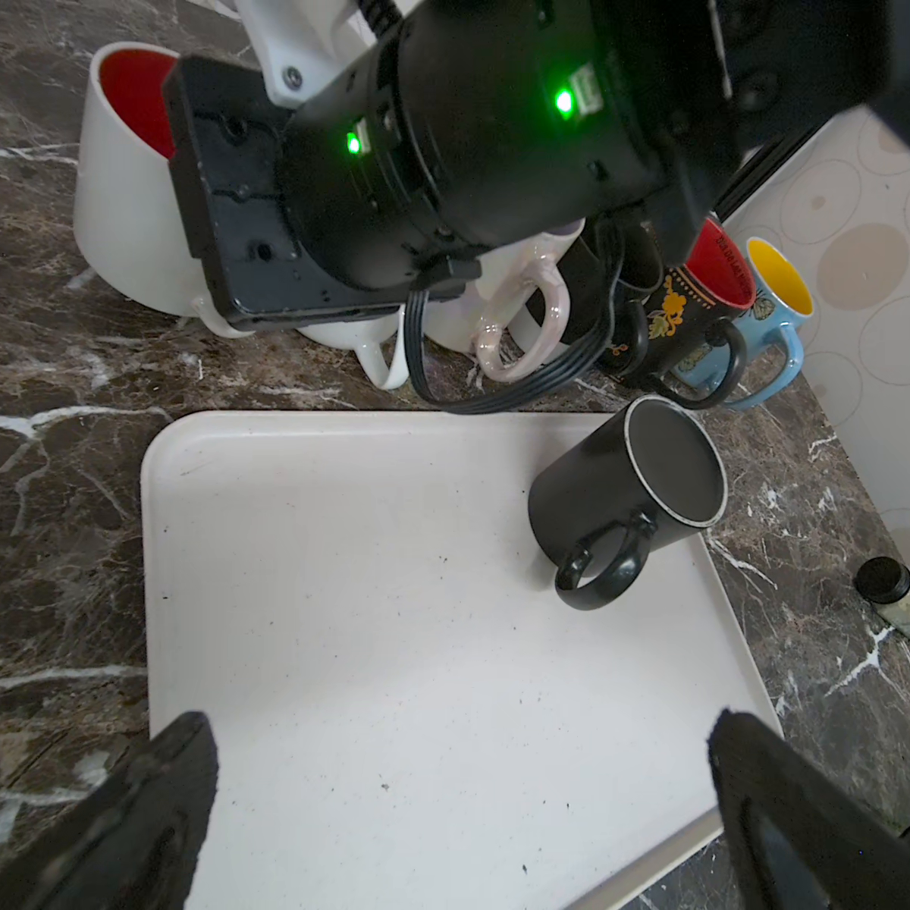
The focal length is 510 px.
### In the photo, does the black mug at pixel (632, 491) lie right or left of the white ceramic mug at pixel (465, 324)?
right

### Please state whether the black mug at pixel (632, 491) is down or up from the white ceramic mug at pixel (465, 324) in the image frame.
down

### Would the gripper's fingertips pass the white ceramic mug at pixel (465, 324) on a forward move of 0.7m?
Yes.

